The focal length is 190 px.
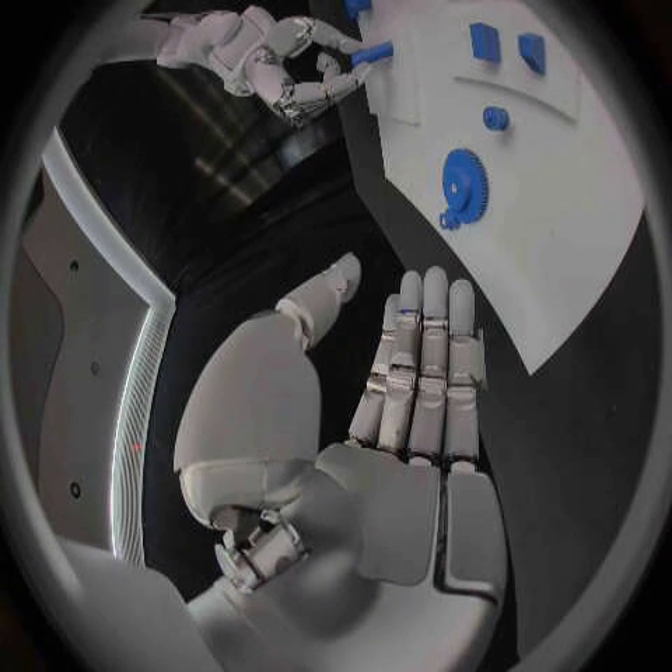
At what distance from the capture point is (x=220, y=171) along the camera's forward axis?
88.4cm

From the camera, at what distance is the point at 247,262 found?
1211mm

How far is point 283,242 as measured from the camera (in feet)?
3.740

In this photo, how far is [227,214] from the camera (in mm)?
1138

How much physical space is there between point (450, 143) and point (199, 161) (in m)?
1.340

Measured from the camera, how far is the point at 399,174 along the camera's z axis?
288 millimetres

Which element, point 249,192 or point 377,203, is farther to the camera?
point 249,192

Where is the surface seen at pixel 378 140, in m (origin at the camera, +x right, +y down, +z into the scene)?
(0.081, -0.315, 0.300)

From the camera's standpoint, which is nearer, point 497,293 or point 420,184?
point 497,293

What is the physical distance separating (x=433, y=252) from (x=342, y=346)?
49.3 centimetres

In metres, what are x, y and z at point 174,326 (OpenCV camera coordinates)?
(-1.470, -0.069, 1.333)

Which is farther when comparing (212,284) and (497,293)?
(212,284)

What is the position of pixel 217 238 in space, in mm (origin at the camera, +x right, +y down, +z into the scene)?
(-949, -618, 1251)

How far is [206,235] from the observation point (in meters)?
1.195

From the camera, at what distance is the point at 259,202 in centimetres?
115.0

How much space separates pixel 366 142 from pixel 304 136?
810mm

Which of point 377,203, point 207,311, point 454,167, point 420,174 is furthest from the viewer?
point 207,311

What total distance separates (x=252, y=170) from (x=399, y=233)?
1.075 metres

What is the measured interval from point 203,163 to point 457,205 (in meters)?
1.357

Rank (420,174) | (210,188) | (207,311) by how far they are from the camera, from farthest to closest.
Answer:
(207,311) → (210,188) → (420,174)

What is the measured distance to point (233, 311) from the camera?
42.51 inches

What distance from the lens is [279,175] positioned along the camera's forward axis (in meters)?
1.041

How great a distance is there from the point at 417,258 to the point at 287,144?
1051 mm
